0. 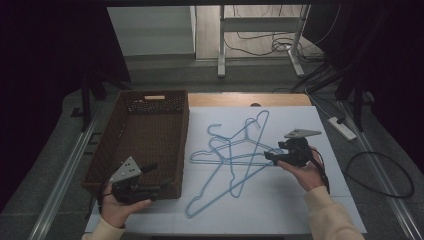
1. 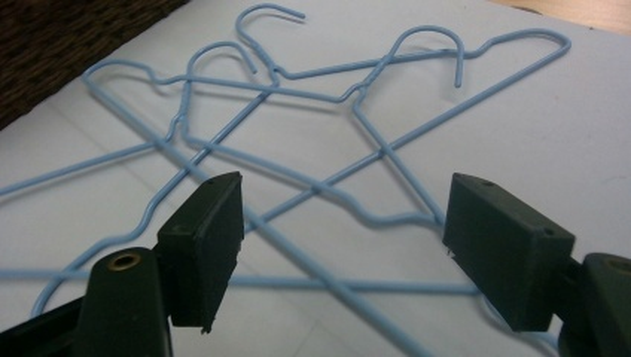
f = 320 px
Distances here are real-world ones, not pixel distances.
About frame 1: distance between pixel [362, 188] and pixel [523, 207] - 12.4 centimeters
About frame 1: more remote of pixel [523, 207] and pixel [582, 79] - Pixel [582, 79]
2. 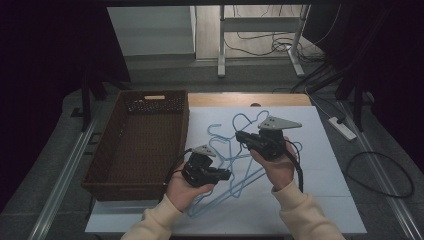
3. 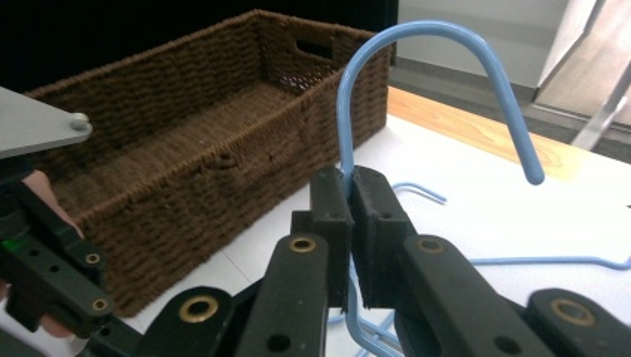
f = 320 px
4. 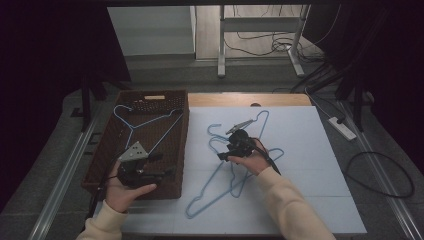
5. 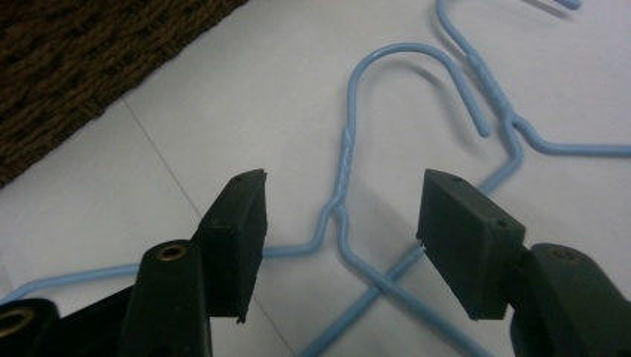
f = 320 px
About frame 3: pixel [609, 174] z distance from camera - 36.4 centimeters
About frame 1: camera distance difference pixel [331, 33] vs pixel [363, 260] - 10.5 centimeters
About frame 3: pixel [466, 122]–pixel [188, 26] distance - 100.9 centimeters
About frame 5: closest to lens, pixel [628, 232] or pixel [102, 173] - Pixel [628, 232]
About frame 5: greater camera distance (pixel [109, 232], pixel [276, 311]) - Pixel [109, 232]
